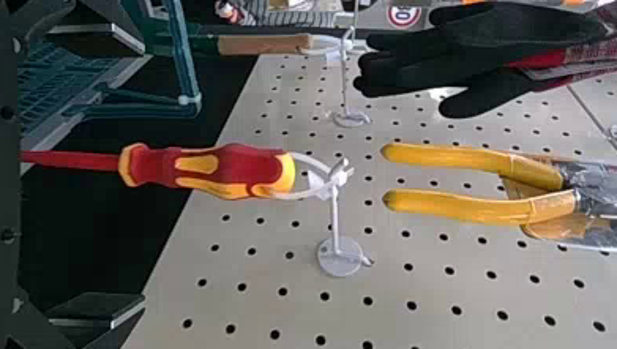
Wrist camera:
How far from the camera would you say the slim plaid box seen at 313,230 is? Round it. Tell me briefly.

I can't find the slim plaid box in this picture.

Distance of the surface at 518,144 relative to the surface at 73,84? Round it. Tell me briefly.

They're about 18 in apart.

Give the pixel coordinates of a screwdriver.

220,171

